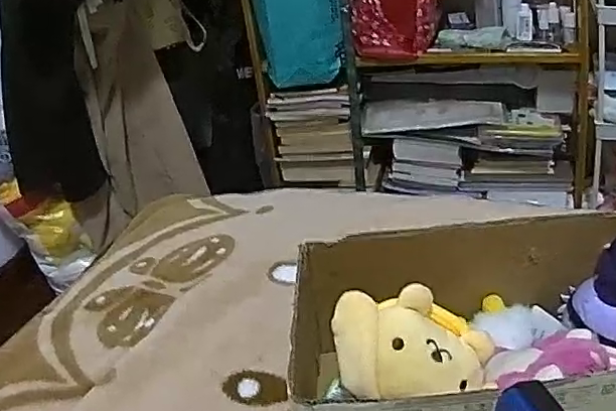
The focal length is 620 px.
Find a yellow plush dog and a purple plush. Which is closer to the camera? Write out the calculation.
Yellow plush dog: at (401, 348), depth: about 31.1 cm
Purple plush: at (613, 297), depth: about 35.3 cm
Compare the depths: 31.1 < 35.3
Closer to the camera: yellow plush dog
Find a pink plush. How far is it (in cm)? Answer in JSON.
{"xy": [563, 357], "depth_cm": 30.7}
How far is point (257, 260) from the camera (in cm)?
62.7
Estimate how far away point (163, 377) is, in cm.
48.3
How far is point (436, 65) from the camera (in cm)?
120.8
